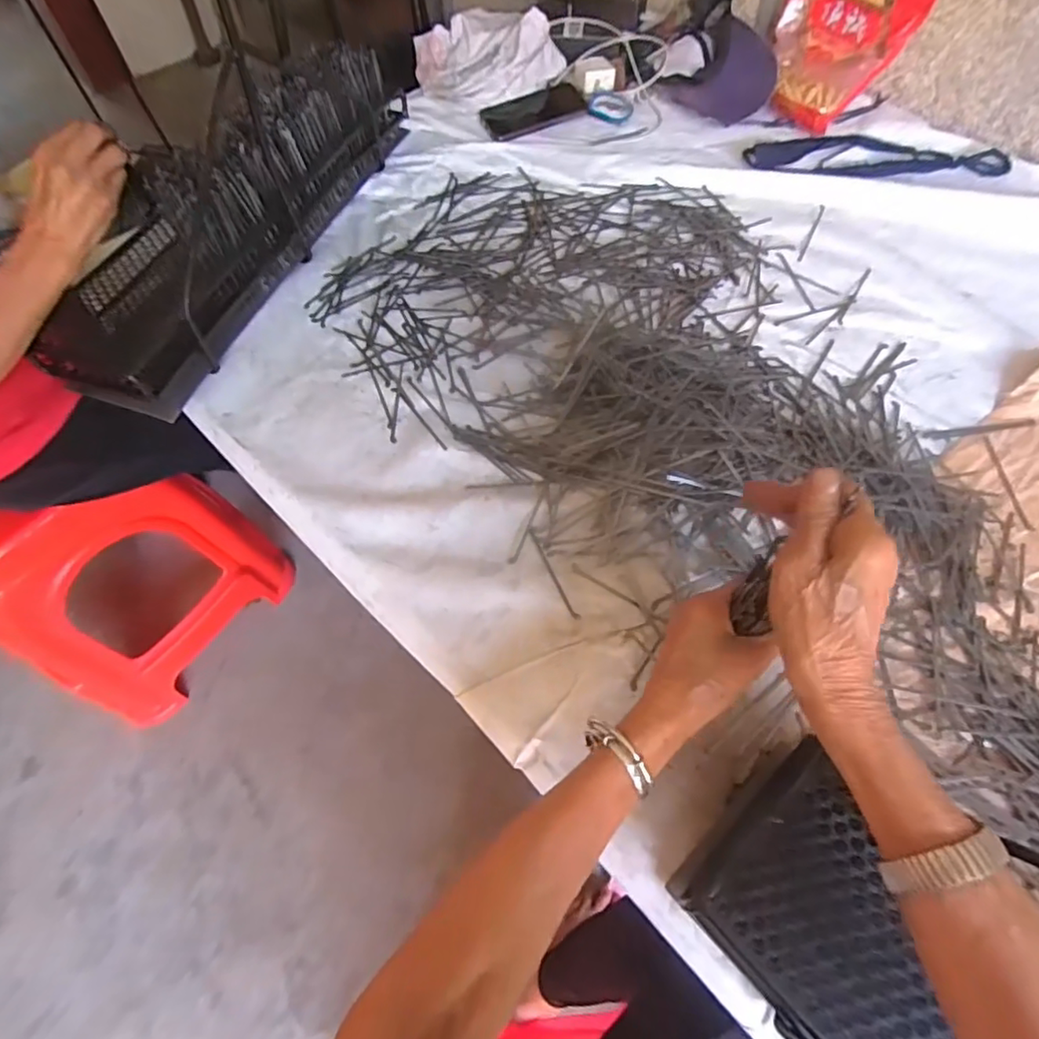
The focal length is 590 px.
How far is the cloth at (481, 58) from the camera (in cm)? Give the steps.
Edges: (416, 78), (550, 36)
Real span ~ 22.5 cm
Span in the image = sqrt((550 - 416)**2 + (78 - 36)**2) = 140 px
Depth = focal length * real span / span in the image = 590 * 22.5 / 140 = 94.8 cm
